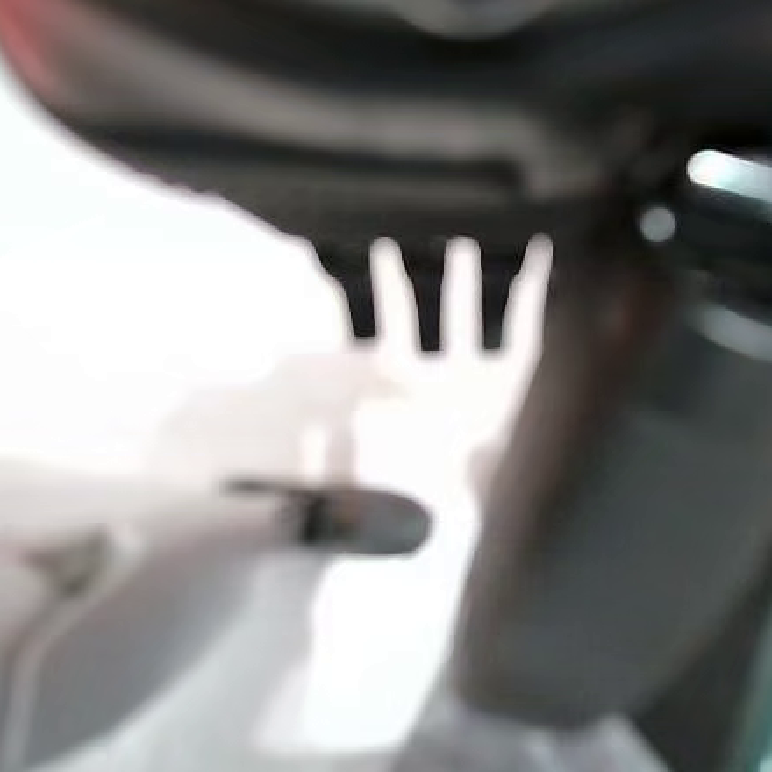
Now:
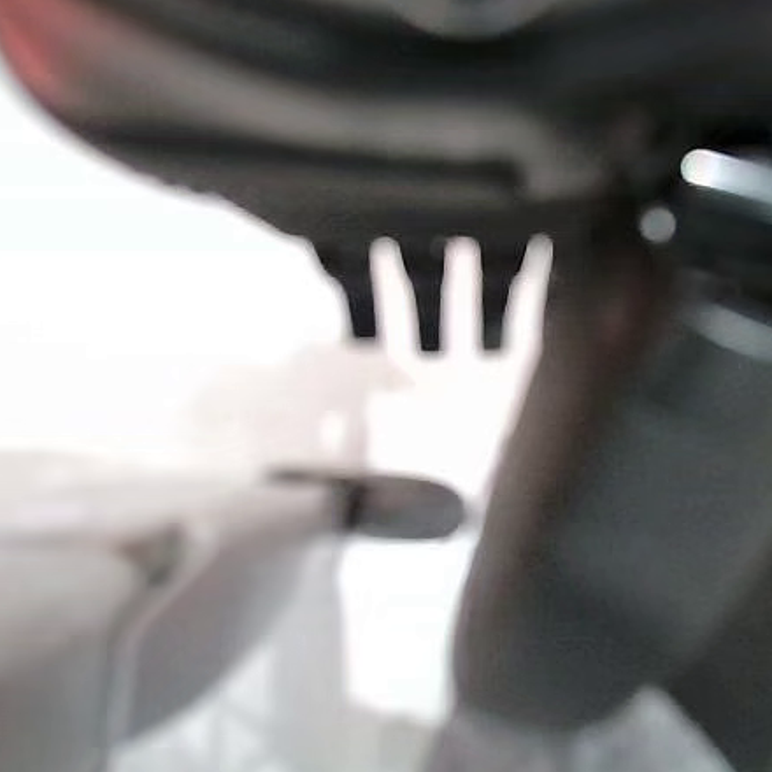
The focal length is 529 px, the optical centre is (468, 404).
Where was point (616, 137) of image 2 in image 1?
on the gripper
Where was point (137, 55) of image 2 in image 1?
on the gripper
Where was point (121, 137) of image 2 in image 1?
on the gripper
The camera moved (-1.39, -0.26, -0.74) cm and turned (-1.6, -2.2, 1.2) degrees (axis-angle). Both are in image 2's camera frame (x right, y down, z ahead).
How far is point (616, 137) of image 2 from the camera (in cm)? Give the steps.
Same point in image 1: it moves with the camera, so can't triangulate
Depth by eye ≈ 4.8 cm
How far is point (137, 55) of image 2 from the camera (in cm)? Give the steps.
Same point in image 1: it moves with the camera, so can't triangulate
Depth by eye ≈ 4.0 cm
